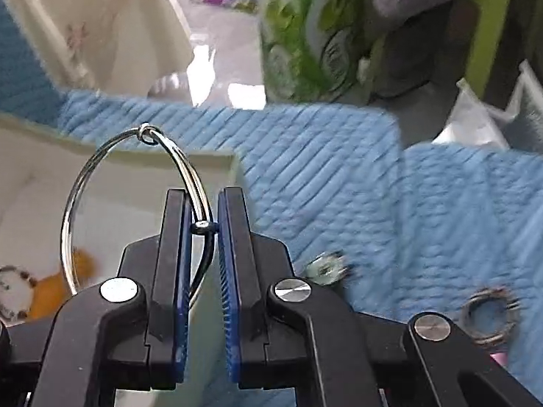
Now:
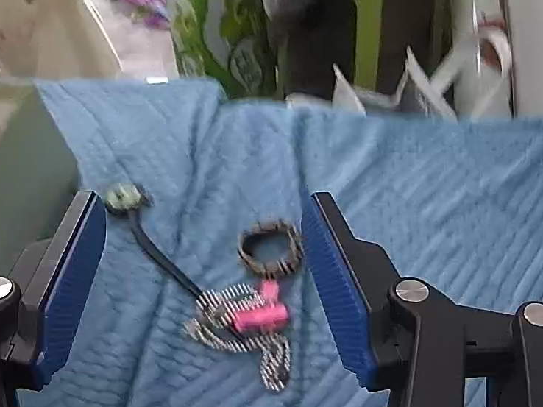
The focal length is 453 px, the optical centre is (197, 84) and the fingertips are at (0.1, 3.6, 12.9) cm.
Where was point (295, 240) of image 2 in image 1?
[509, 306]
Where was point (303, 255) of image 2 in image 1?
[515, 321]
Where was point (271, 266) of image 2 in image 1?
[495, 339]
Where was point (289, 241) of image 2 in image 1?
[502, 307]
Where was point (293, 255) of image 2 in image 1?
[506, 321]
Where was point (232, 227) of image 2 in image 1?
[448, 297]
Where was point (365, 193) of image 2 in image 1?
out of view
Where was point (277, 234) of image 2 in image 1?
[489, 300]
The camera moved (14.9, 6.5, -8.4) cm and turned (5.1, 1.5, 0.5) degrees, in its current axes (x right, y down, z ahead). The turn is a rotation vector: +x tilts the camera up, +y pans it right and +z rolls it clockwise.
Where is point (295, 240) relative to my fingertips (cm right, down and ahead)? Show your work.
In image 1: (509, 306)
Lens distortion: too large to triangulate
Depth ≈ 31.0 cm
Right of the camera ≈ 7.1 cm
Down from the camera ≈ 11.3 cm
Offset = (right, down, depth) − fingertips = (7.1, 11.3, 31.0) − (0.1, 3.6, 12.9) = (7.0, 7.7, 18.1) cm
Between the fingers? no
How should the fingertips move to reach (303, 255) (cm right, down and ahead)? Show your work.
In image 1: (515, 321)
Lens distortion: too large to triangulate
Depth ≈ 30.7 cm
Right of the camera ≈ 7.7 cm
Down from the camera ≈ 12.5 cm
Offset = (right, down, depth) − fingertips = (7.7, 12.5, 30.7) − (0.1, 3.6, 12.9) = (7.6, 8.9, 17.8) cm
Between the fingers? no
